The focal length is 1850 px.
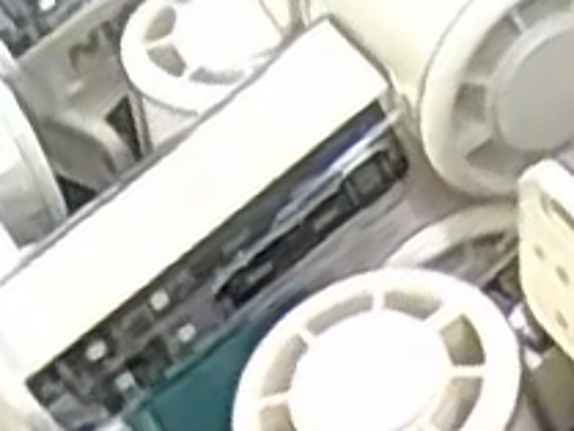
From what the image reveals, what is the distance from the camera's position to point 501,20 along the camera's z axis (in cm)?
35.8

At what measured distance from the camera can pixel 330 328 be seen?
0.358 meters

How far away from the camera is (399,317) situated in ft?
1.177

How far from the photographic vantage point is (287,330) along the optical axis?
363 mm

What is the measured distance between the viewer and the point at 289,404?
35.8 cm

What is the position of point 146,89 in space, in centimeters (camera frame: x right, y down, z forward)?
(-3.2, -2.9, 43.1)

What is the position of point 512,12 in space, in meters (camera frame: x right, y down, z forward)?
(0.044, -0.039, 0.356)

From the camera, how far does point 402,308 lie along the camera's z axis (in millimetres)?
357

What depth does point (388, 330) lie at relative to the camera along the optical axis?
0.359 m

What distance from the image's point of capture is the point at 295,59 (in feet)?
1.263

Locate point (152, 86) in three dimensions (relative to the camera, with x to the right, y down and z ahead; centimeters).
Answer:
(-3.1, -3.0, 42.9)

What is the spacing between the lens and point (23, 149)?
43.9 centimetres
